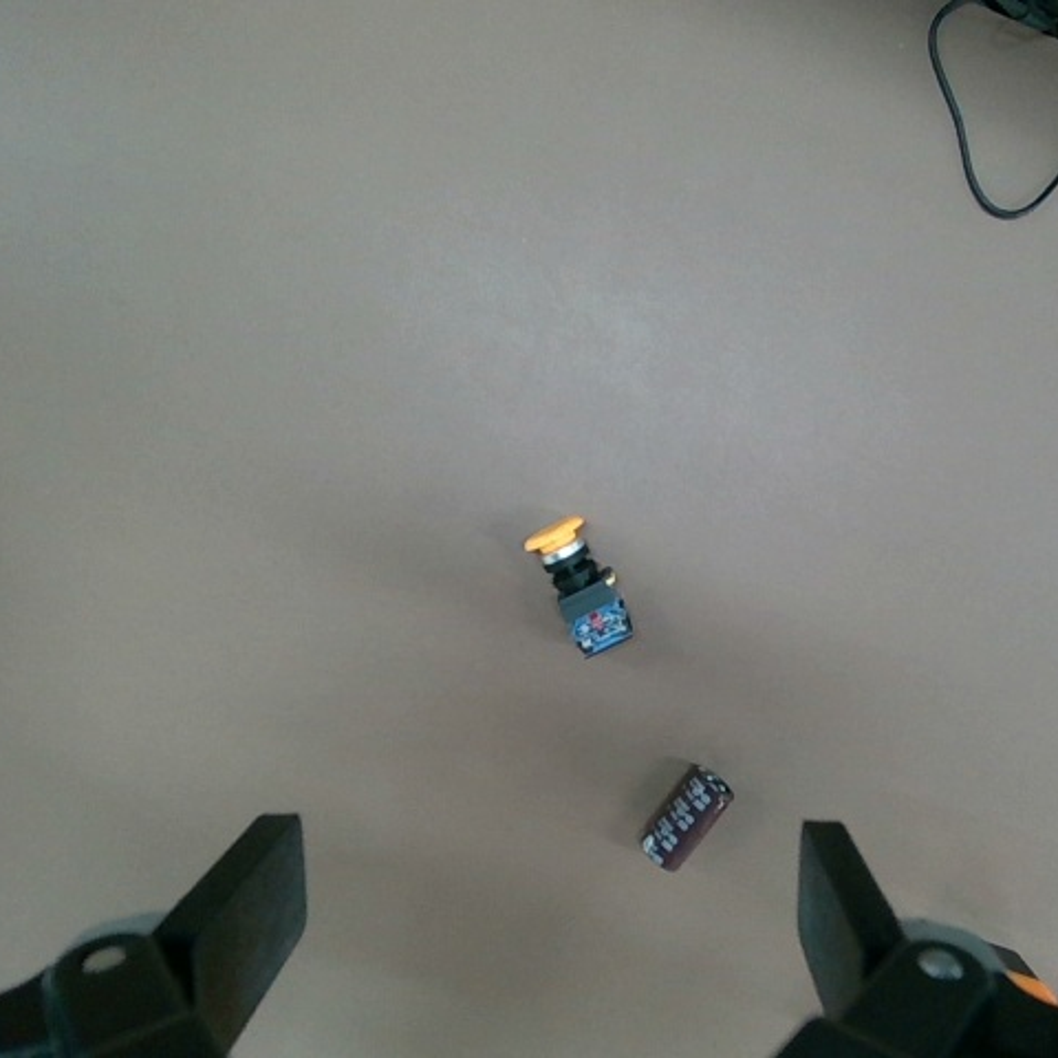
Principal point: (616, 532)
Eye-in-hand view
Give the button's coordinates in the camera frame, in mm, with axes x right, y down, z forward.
(-22, 26, 509)
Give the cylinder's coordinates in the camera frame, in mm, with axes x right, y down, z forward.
(45, 176, 524)
